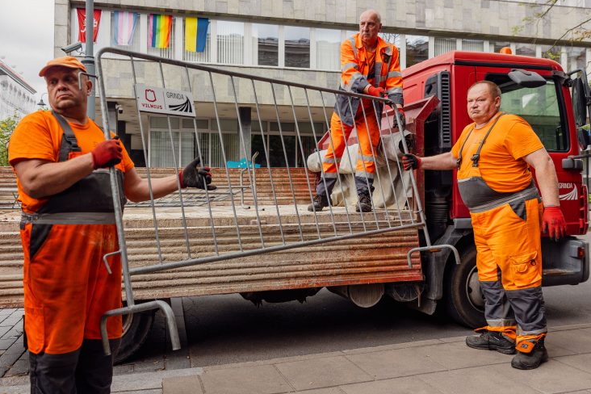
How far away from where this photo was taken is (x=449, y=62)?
492 centimetres

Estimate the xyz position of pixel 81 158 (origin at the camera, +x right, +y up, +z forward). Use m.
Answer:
(-0.90, 0.16, 2.24)

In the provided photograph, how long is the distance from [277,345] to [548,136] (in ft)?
10.7

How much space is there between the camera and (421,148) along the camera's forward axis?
4.80 metres

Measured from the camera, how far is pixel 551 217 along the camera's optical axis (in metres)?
3.83

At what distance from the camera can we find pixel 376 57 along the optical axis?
5148mm

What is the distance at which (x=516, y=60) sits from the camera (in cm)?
520

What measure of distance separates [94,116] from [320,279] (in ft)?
29.5

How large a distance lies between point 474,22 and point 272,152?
2185 cm

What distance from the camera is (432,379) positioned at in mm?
3553

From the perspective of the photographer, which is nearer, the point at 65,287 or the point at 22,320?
the point at 65,287

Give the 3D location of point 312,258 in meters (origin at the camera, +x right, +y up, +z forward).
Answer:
(0.13, -0.48, 4.30)

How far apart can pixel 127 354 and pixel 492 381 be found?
8.57ft

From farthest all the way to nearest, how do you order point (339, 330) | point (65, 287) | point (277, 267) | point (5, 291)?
point (339, 330) > point (277, 267) > point (5, 291) > point (65, 287)

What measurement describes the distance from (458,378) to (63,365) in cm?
244

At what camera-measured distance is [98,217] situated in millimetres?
2459

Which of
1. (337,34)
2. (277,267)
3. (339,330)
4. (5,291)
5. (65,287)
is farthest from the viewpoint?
(337,34)

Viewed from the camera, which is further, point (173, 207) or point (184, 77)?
point (173, 207)

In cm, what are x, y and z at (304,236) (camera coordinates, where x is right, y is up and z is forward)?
(7, -30, 427)

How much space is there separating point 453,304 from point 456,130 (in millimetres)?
1550

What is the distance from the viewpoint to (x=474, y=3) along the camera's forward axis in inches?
936

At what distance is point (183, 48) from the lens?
20.5 m

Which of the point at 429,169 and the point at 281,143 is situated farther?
the point at 429,169
